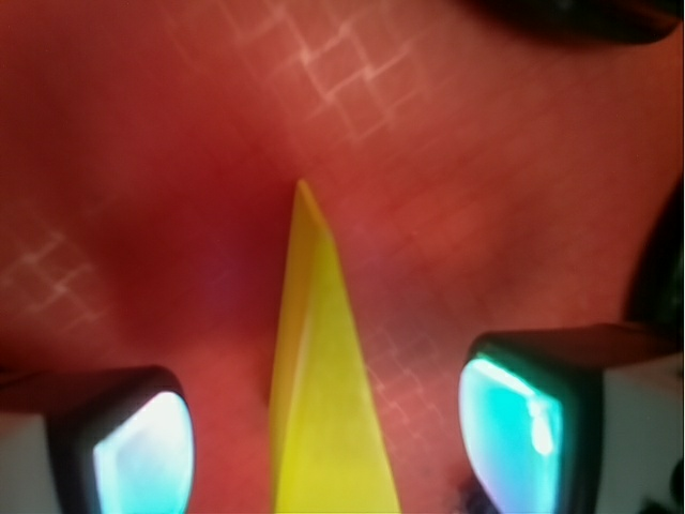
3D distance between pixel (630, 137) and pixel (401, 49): 60 millimeters.
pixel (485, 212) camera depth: 76 millimeters.
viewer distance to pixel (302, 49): 59 millimeters.
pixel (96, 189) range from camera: 62 millimeters.
